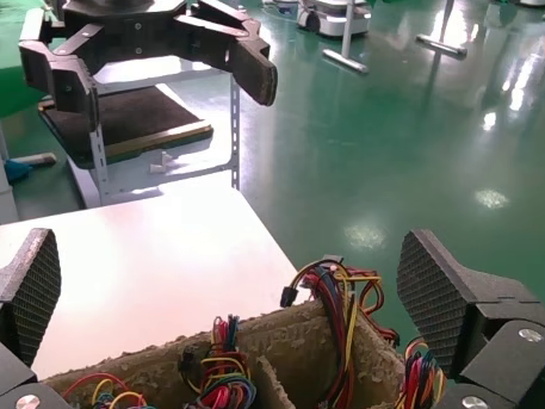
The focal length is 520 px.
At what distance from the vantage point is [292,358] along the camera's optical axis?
1.541ft

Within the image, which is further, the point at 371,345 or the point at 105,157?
the point at 105,157

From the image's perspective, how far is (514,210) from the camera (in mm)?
2239

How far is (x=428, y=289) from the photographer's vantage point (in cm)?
13.6

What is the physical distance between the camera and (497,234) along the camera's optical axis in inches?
82.57

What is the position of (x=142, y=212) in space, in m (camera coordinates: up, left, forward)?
(-0.019, 0.289, 1.122)

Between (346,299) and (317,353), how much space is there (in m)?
0.061

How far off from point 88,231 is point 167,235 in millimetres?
169

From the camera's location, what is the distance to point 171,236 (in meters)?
1.056

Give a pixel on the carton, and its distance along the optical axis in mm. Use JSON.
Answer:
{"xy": [307, 338], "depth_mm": 470}

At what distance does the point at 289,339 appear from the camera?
463 mm

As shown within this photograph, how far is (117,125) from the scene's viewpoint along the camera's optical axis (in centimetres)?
168.3

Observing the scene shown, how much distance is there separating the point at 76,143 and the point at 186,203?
67.9 centimetres

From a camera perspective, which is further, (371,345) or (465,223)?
(465,223)

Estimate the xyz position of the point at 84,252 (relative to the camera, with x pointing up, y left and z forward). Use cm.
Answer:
(-9.6, 37.8, 99.8)

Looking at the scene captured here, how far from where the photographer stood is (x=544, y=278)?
1.908m
